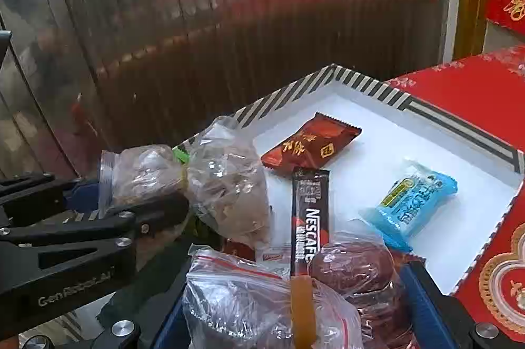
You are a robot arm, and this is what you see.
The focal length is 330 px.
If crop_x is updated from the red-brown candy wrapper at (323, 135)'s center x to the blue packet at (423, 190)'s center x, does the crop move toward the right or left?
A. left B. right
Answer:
B
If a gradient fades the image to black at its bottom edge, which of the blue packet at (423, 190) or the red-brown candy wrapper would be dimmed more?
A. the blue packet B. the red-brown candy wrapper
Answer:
A
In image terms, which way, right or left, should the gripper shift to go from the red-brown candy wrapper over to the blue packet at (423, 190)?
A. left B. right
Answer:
B
